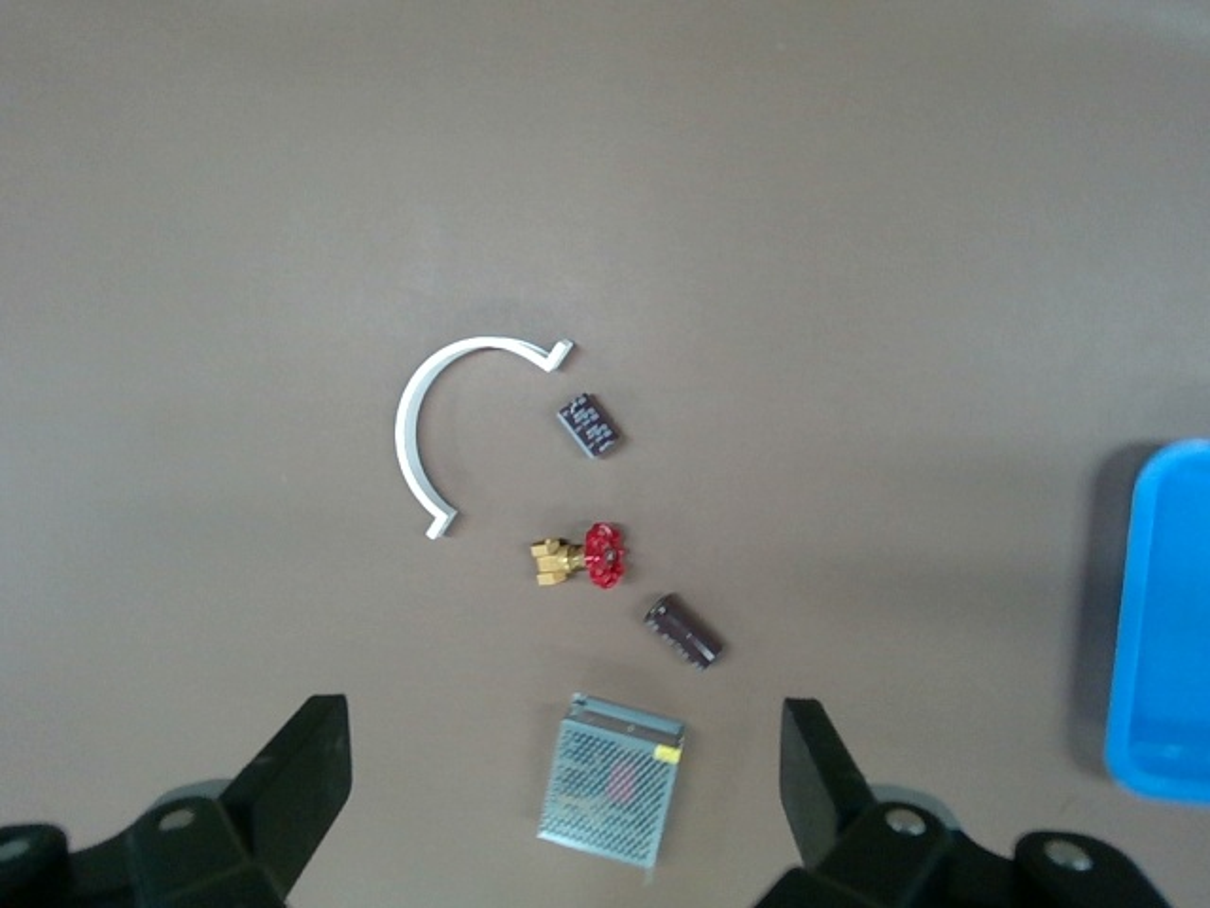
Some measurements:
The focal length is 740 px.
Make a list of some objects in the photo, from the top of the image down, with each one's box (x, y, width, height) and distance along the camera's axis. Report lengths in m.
- white curved plastic part: [395, 337, 180, 202], 0.616 m
- blue plastic tray: [1106, 441, 104, 363], 0.555 m
- black capacitor: [645, 594, 79, 76], 0.592 m

